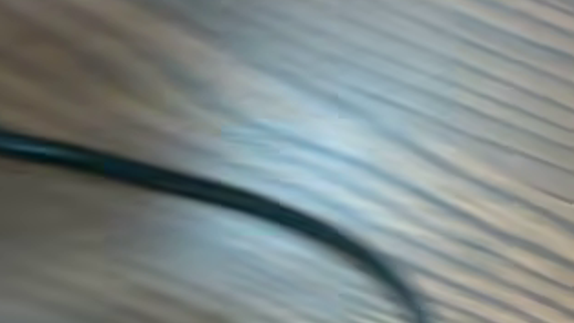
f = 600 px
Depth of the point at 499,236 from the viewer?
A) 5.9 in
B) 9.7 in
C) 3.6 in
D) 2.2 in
A)
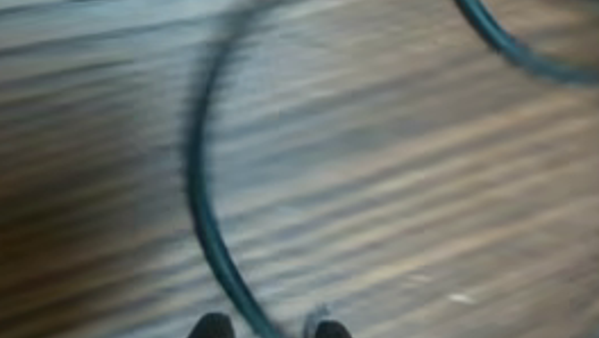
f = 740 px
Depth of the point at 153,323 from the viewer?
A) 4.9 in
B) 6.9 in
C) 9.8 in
A)
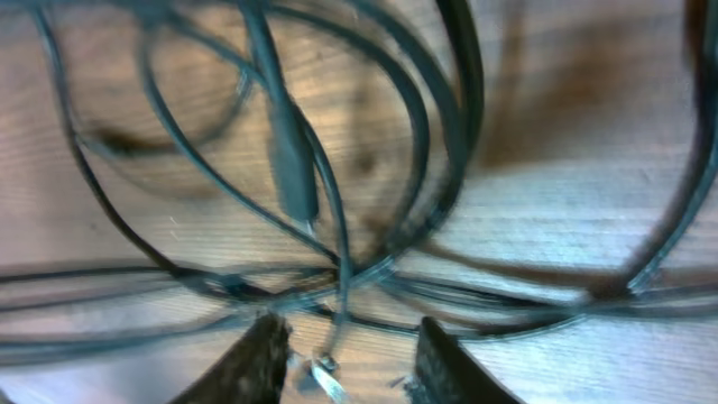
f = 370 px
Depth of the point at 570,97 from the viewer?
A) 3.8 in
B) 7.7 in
A)
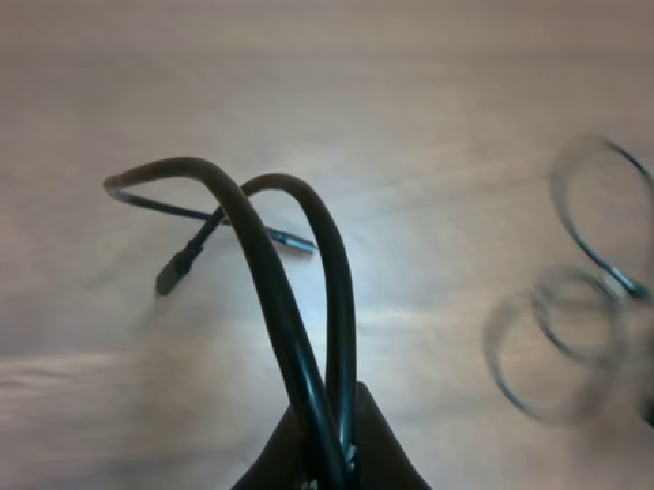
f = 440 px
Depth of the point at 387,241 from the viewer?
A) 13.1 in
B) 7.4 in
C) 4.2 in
A)
